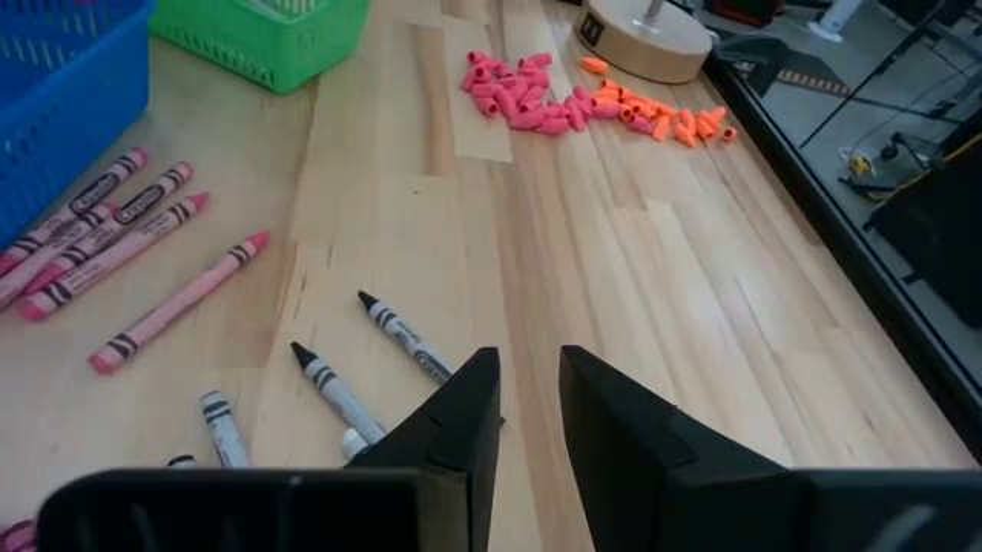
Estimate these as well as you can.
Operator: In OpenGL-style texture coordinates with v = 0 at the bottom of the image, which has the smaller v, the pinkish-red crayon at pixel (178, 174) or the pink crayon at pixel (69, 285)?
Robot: The pink crayon
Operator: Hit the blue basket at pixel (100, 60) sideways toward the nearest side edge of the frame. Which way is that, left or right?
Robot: Left
